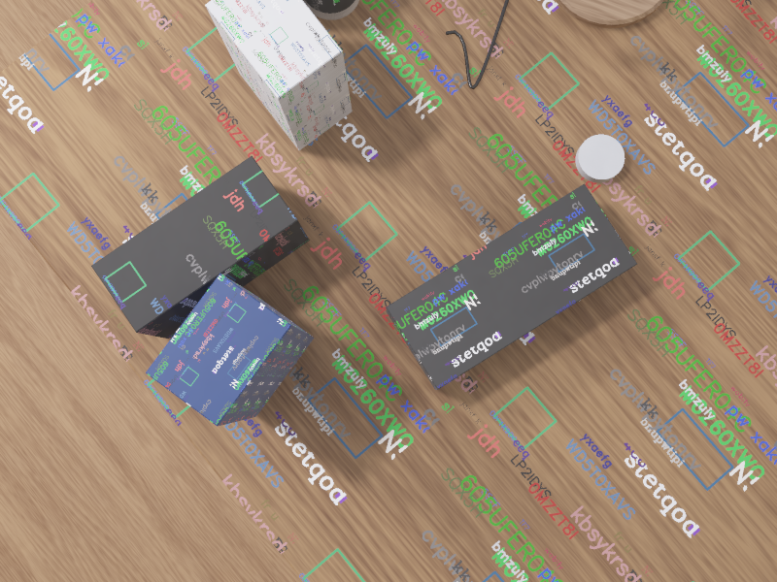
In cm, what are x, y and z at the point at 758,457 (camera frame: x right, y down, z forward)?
(33.1, 14.9, 77.4)

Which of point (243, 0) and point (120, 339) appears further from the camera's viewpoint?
point (120, 339)

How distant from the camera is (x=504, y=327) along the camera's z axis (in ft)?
2.41

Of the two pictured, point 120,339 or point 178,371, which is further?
point 120,339

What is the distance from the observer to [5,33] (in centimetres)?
147.7

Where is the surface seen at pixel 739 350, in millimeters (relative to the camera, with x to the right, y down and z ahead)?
(318, 54, 784)

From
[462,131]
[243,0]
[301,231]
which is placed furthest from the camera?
[462,131]

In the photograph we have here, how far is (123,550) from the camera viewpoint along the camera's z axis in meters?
1.38

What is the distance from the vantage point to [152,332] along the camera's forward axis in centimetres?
72.3

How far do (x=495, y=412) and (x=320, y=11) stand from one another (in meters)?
0.40

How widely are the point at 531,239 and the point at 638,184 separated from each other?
0.442 feet

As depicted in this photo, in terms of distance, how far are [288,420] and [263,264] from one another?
143mm

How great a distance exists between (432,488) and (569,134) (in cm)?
35.0

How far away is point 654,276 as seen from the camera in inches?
31.17

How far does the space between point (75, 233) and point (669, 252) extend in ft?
1.80

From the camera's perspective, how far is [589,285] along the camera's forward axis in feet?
2.42

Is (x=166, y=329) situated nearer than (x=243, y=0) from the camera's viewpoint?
No

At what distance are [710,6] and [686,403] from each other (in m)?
0.38

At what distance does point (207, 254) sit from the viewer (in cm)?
69.6

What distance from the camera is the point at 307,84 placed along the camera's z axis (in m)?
0.67

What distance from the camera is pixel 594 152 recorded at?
791 mm

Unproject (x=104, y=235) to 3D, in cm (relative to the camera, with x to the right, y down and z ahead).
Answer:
(-26.3, -5.2, 79.9)

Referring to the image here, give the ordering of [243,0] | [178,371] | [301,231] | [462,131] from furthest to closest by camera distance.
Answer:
[462,131] > [301,231] > [243,0] > [178,371]
